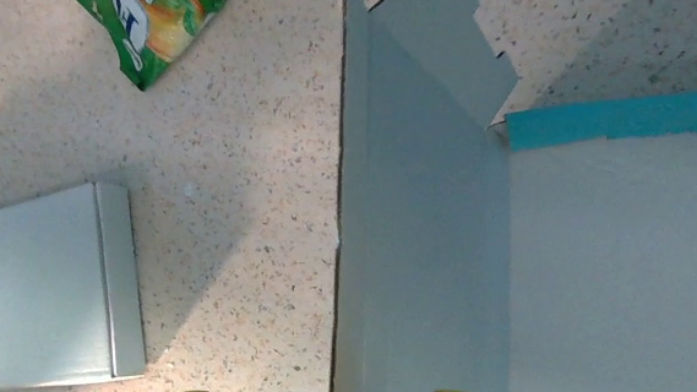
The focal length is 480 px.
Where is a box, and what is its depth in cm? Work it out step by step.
Pixel: (33, 282)
Edges: (20, 204), (39, 385)
Span in the image = √((39 - 20)² + (385 - 204)²) = 182 px
Real span ≈ 12.9 cm
Distance = focal length · real span / span in the image = 480 · 12.9 / 182 = 34.0 cm
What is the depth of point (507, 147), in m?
0.24
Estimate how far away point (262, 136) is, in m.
0.30
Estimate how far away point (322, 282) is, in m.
0.28
